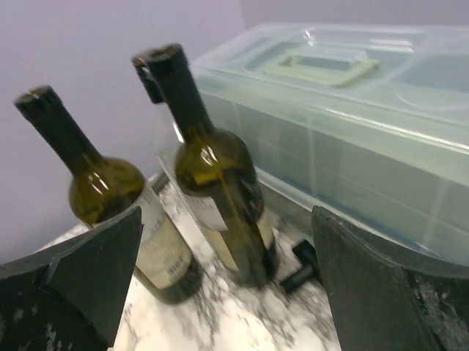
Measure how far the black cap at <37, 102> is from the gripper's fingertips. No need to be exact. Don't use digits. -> One hundred seventy-four millimetres.
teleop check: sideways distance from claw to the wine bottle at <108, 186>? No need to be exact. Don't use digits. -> One hundred ten millimetres to the left.
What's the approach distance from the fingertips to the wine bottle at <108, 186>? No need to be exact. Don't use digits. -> Seventy-nine millimetres.
